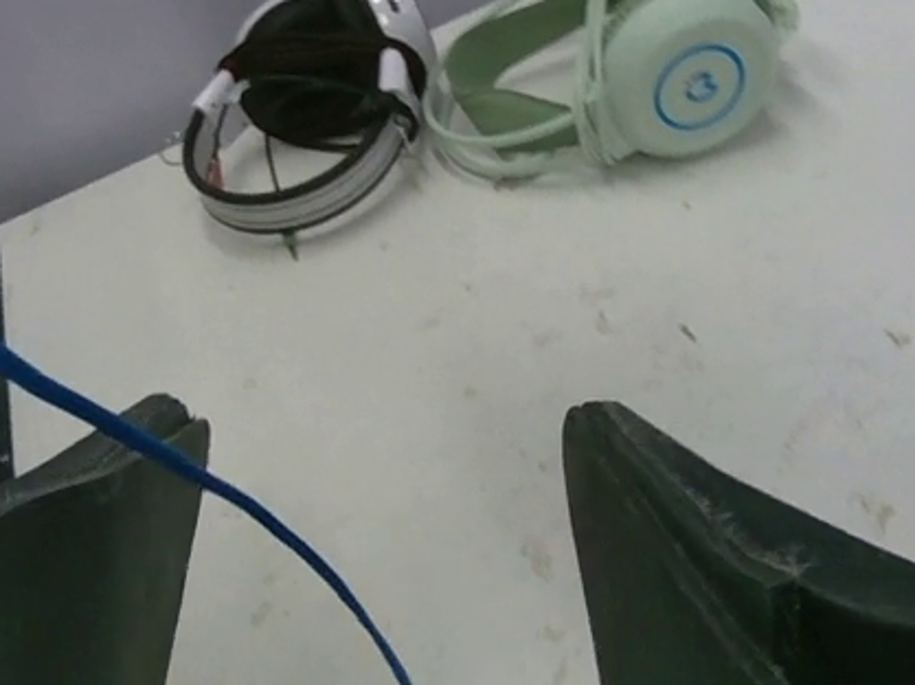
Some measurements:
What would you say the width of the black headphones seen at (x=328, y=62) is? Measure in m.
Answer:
0.183 metres.
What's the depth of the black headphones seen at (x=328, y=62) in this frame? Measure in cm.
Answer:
62.3 centimetres.
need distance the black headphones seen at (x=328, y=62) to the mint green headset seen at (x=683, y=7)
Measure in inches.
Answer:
9.1 inches.
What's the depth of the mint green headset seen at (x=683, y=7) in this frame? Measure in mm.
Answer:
500 millimetres.
